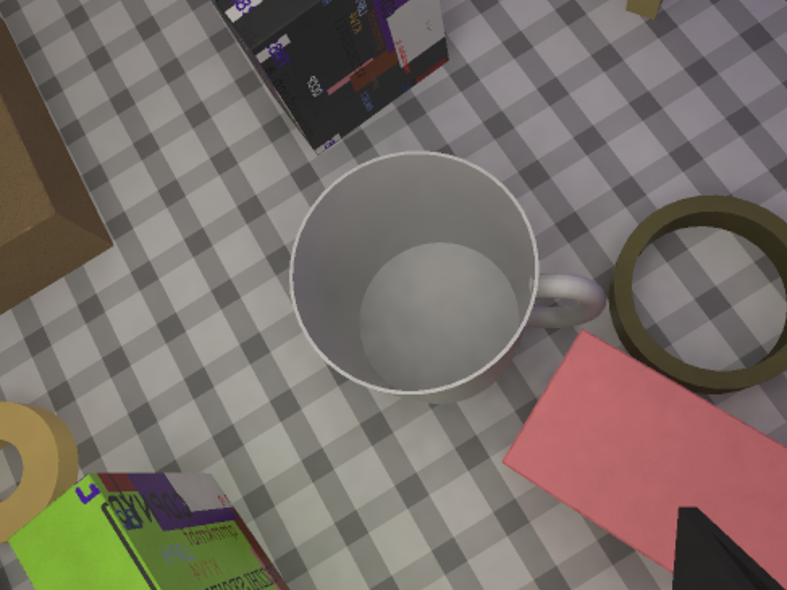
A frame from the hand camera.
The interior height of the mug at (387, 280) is 10.5 cm.
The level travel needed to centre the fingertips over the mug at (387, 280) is 8.7 cm.
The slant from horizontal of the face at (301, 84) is 90°.
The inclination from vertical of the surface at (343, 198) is 3°.
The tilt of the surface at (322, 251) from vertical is 3°.
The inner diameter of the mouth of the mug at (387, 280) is 9.3 cm.
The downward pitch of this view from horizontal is 75°.
